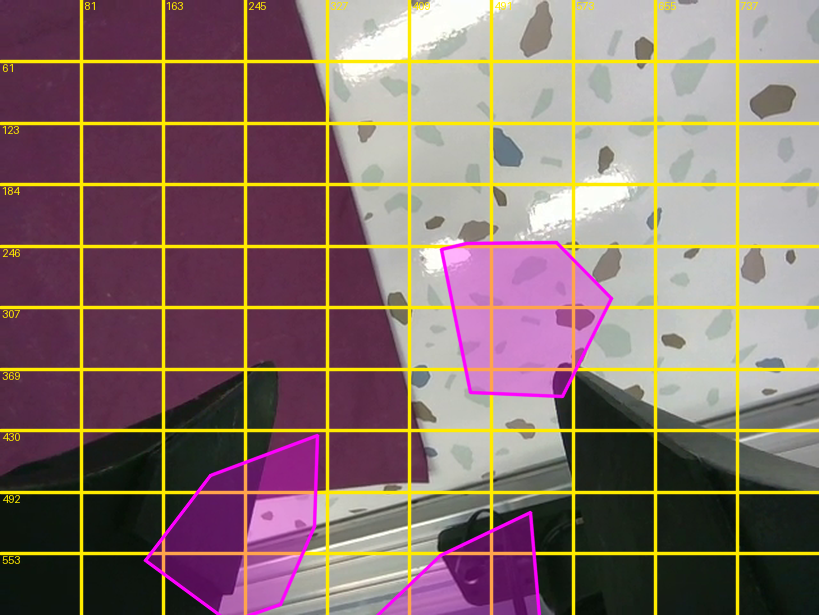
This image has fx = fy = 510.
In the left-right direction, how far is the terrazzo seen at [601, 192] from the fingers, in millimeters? right by 93
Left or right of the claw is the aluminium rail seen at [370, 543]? left
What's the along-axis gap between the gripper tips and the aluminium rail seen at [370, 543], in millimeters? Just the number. 23
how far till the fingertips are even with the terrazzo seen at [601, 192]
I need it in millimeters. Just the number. 128
